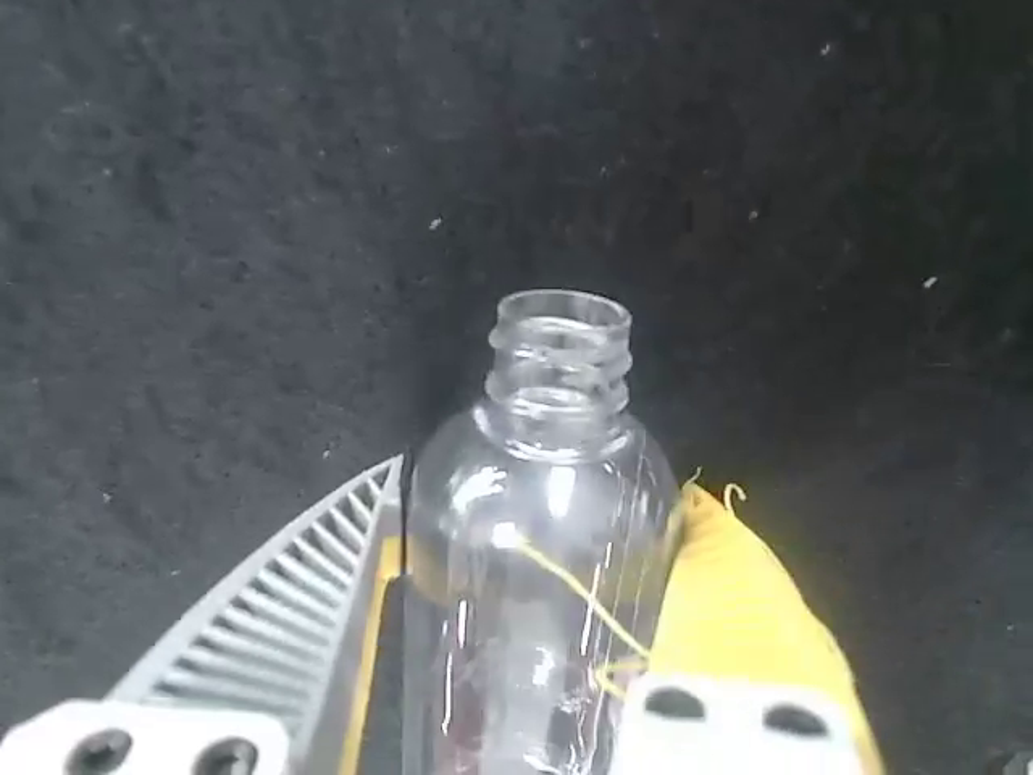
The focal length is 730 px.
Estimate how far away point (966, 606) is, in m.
0.132
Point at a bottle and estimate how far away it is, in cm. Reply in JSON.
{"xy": [543, 532], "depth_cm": 9.7}
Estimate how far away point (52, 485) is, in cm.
14.3
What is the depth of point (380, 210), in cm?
11.7
